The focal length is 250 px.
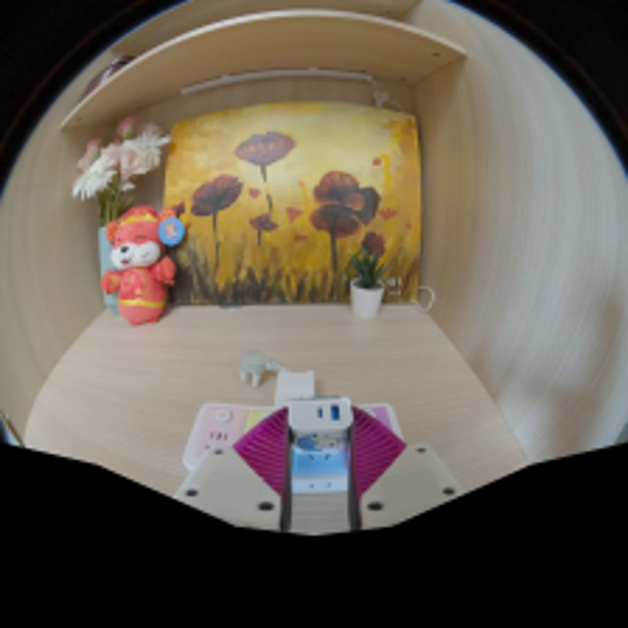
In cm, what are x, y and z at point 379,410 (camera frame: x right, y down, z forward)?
(6.1, 9.0, 21.0)

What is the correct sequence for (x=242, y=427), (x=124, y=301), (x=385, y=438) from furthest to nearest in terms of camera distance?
1. (x=124, y=301)
2. (x=242, y=427)
3. (x=385, y=438)

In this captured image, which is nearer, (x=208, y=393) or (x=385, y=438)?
(x=385, y=438)

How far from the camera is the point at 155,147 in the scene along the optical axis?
0.307m

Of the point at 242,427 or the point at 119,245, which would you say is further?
the point at 119,245

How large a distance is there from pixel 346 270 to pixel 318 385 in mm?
230

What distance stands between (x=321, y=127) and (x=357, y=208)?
0.566 feet

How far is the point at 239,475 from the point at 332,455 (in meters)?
0.113

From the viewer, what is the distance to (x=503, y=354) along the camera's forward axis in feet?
0.760

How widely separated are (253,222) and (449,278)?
1.143ft

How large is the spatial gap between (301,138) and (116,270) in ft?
1.396

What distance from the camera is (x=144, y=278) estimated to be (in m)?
0.360

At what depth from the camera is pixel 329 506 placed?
159 mm

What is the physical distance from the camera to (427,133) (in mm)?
332

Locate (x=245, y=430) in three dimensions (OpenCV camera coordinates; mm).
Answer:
(-60, 102, 191)

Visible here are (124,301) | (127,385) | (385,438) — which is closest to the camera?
(385,438)

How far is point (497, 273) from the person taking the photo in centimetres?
24.1

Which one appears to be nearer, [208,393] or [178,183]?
[208,393]

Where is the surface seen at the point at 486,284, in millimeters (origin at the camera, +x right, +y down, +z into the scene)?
(229, -38, 267)

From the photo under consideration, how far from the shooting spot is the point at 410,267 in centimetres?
44.2

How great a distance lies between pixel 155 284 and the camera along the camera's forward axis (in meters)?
0.379

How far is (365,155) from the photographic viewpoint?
1.212 ft

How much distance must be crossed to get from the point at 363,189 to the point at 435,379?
33.3cm
